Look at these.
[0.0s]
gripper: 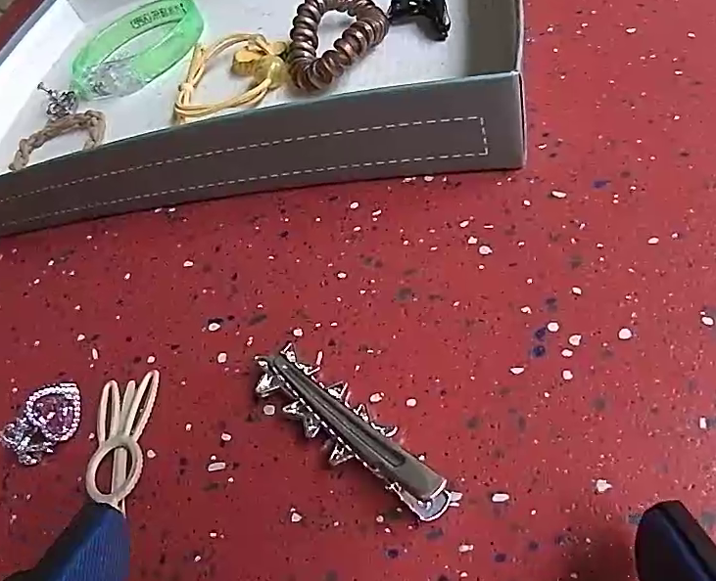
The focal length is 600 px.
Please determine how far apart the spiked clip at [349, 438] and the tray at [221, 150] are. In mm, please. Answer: 102 mm.
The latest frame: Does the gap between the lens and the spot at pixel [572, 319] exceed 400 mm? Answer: No.
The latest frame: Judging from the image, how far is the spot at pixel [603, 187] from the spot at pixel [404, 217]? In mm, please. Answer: 61 mm.
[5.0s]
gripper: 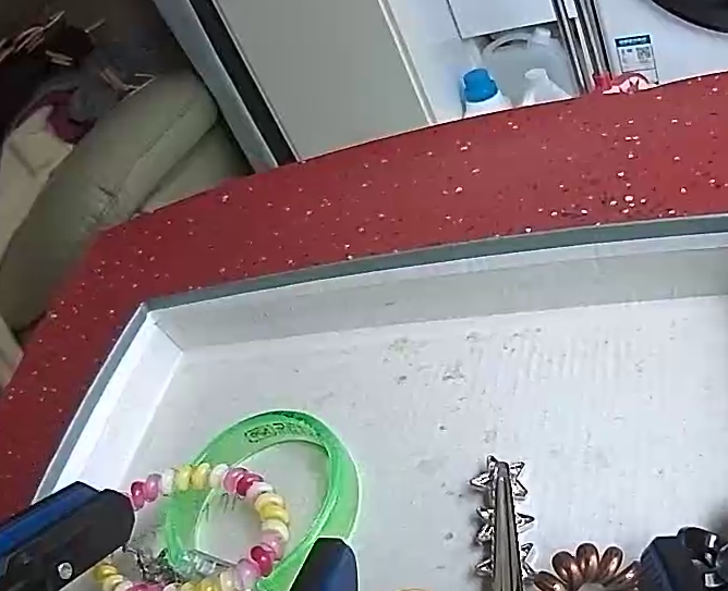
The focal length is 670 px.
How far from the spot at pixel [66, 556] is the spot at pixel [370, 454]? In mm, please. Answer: 110 mm.
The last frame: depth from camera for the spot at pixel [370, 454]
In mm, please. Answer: 231 mm.
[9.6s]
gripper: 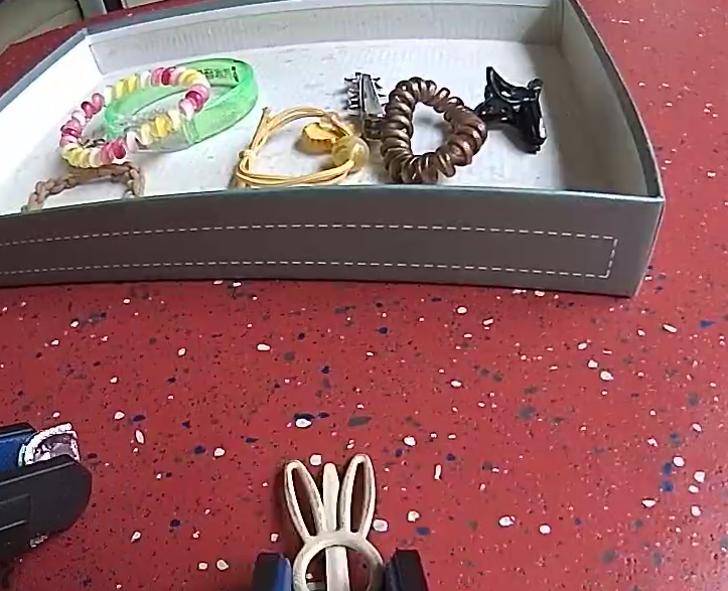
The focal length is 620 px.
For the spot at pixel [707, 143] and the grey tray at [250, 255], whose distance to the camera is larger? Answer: The spot at pixel [707, 143].
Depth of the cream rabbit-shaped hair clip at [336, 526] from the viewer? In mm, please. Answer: 130 mm.
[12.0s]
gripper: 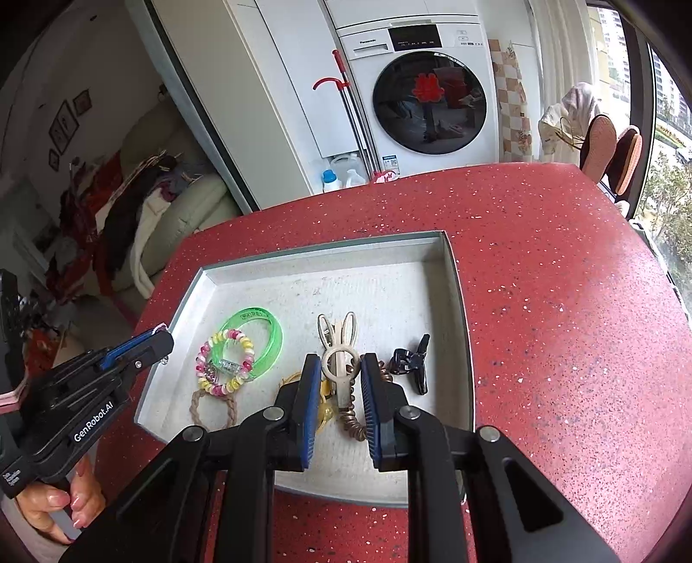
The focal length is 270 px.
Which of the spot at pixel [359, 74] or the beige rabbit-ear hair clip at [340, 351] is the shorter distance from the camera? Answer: The beige rabbit-ear hair clip at [340, 351].
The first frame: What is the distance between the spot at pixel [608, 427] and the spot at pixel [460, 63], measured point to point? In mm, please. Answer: 147 mm.
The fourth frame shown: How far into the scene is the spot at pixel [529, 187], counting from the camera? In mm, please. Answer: 271 mm.
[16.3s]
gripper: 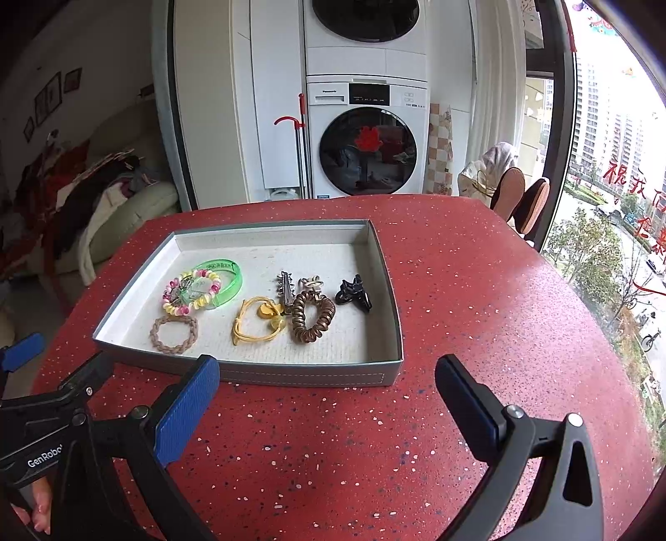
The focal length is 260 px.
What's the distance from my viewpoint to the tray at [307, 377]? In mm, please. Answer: 174 mm.
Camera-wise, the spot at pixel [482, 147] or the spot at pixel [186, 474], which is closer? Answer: The spot at pixel [186, 474].
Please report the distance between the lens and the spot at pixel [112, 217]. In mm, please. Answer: 741 mm.
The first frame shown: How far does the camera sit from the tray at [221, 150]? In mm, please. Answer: 185 mm.
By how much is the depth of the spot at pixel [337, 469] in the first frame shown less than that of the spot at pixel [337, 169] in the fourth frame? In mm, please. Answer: 1057 mm.
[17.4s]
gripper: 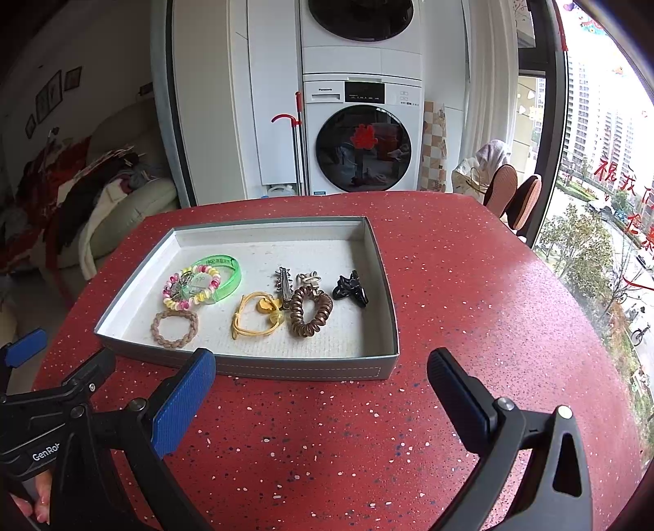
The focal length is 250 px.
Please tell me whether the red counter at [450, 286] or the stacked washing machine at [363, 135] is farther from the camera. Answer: The stacked washing machine.
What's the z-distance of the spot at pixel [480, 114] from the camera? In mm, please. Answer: 819 mm.
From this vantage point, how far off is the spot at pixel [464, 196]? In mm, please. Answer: 477 mm.
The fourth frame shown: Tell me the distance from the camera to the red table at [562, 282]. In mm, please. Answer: 184 mm.
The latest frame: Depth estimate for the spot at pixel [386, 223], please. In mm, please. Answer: 382 mm.
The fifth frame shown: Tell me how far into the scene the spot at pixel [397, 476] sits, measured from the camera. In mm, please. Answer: 129 mm.
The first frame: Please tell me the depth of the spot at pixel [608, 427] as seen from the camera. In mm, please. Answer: 128 mm.
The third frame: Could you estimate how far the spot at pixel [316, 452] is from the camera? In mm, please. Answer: 149 mm.
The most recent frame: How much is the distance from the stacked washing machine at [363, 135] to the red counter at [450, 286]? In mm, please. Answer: 1106 mm.
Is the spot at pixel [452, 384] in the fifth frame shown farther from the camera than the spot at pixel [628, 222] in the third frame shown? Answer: No.
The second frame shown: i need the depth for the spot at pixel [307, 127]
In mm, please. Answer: 1125 mm.
